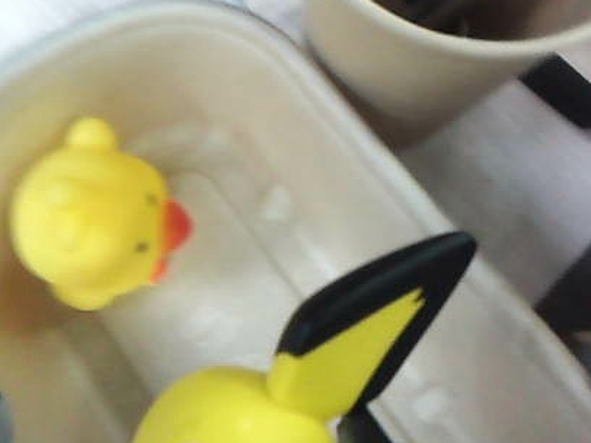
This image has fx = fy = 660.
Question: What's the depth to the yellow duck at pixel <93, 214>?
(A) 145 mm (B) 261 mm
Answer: A

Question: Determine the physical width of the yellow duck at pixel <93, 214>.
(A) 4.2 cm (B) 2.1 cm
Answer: A

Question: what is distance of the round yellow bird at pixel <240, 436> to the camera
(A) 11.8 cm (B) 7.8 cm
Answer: B

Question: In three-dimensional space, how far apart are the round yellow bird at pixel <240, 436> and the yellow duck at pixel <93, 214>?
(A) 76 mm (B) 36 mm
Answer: A

